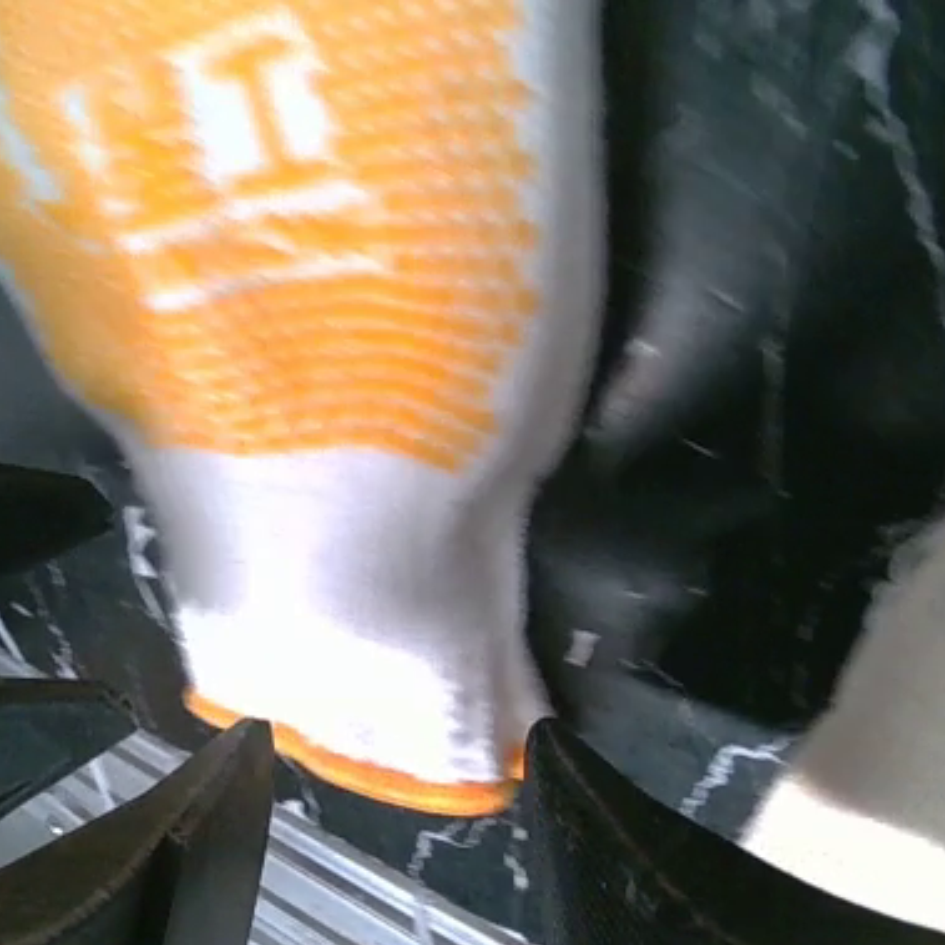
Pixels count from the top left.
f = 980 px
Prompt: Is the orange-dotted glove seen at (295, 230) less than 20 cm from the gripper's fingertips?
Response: yes

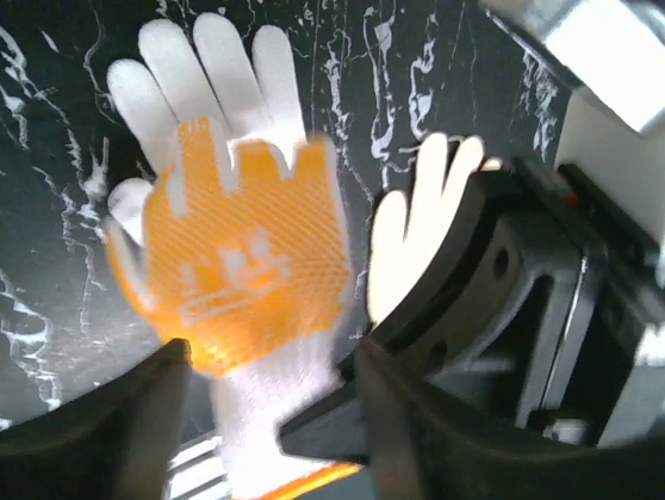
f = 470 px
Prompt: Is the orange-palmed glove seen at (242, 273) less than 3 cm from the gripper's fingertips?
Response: no

